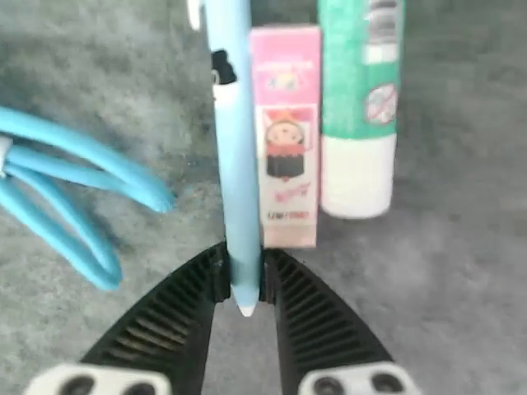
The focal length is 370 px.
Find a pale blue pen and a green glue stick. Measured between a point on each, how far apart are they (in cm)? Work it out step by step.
Pale blue pen: pixel (235, 123), depth ≈ 9.7 cm
Green glue stick: pixel (358, 108), depth ≈ 9.4 cm
Offset in the image plane ≈ 3.2 cm
Depth offset = 9.7 - 9.4 = 0.3 cm
Distance = sqrt(offset in the image plane^2 + depth offset^2) = sqrt(3.2^2 + 0.3^2) = 3.2 cm
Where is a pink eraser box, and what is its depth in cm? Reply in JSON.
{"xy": [284, 140], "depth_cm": 10.0}
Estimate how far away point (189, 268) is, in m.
0.111
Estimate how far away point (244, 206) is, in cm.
10.9
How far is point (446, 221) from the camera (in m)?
0.123
